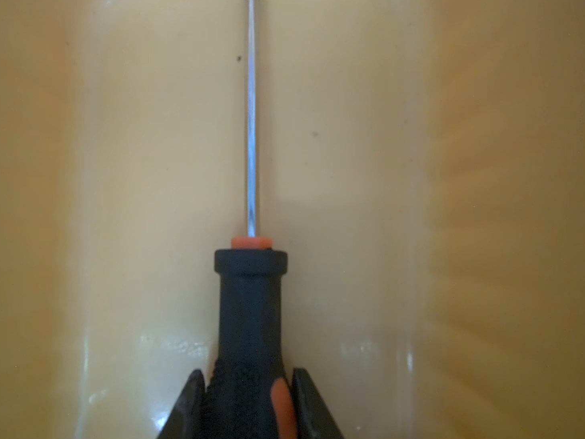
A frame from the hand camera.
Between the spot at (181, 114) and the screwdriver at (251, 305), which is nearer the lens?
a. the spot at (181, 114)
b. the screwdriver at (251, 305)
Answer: b
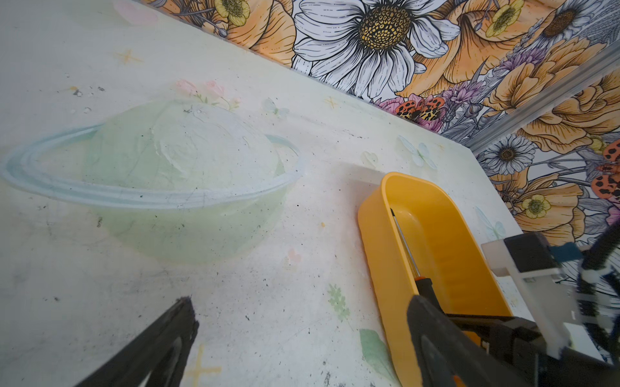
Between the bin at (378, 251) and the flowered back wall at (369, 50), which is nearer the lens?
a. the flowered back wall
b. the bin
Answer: b
